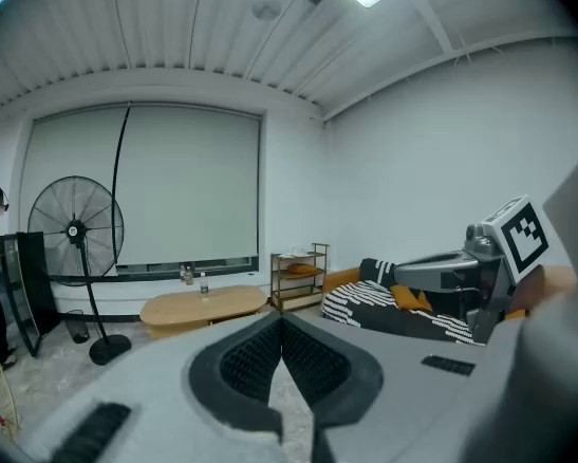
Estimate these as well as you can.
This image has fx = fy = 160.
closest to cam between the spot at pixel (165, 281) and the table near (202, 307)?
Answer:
table near (202, 307)
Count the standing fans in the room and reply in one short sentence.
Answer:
There is one standing fan.
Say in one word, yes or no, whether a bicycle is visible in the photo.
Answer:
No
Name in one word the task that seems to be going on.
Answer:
Grasping
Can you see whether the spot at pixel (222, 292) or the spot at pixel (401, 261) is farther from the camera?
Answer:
spot at pixel (401, 261)
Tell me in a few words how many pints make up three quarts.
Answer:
Six pints
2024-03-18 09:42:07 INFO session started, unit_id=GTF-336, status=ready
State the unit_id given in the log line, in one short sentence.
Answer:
The unit_id is GTF-336.
